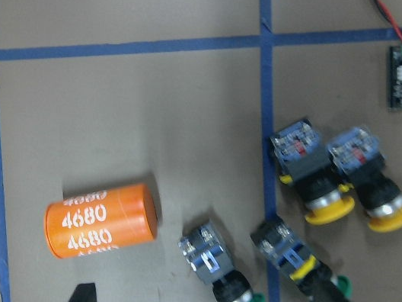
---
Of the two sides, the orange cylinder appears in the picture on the left.
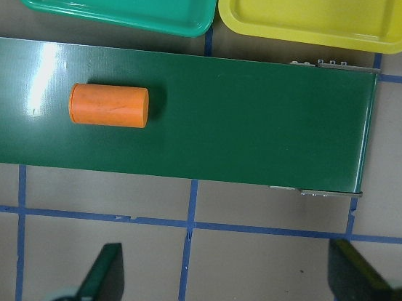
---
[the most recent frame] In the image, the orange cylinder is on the left.
